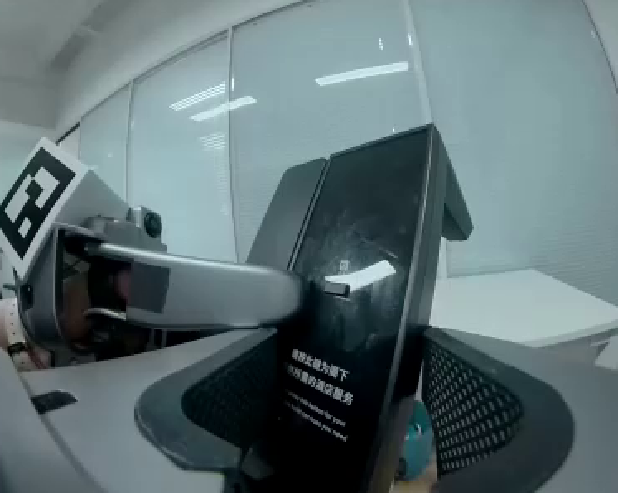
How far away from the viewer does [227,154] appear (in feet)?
4.17

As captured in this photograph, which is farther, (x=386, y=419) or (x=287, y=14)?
(x=287, y=14)

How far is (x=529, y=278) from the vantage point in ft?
2.47

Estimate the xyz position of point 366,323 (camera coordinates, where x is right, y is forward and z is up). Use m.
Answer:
(0.023, 0.102, -0.032)

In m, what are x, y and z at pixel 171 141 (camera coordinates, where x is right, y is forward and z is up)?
(-0.883, 1.413, 0.622)

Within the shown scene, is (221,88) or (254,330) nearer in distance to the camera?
(254,330)

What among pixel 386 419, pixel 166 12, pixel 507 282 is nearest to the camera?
pixel 386 419

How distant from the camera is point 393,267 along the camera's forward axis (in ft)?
0.33

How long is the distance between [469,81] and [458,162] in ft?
1.27

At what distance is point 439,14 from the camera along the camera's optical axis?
0.77 m

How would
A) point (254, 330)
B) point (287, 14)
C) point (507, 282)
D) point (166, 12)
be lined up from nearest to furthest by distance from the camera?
point (254, 330), point (507, 282), point (287, 14), point (166, 12)

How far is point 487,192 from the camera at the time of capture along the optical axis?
0.88m

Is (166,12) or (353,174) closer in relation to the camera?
(353,174)

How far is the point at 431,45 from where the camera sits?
0.82 meters

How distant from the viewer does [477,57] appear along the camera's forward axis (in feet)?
2.50

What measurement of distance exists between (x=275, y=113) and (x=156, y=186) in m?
0.94

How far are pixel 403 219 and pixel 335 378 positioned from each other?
0.07m

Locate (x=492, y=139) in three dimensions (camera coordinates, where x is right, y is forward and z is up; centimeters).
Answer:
(78.2, 82.6, 43.7)

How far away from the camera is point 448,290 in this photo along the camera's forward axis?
86.2 cm

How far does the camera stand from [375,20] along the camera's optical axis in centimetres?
88.2

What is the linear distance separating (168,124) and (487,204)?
1.86 meters

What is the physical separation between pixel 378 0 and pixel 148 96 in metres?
1.63

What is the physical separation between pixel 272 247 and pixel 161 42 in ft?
7.15
